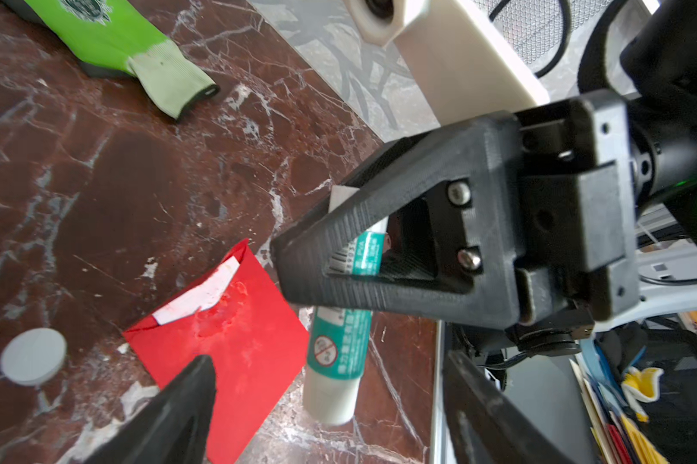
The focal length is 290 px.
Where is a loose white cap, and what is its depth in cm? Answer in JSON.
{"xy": [33, 356], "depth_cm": 14.8}
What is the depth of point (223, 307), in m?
0.231
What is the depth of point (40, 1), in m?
0.240
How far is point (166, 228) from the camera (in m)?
0.237
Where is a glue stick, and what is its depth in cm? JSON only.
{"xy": [336, 349], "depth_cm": 10.3}
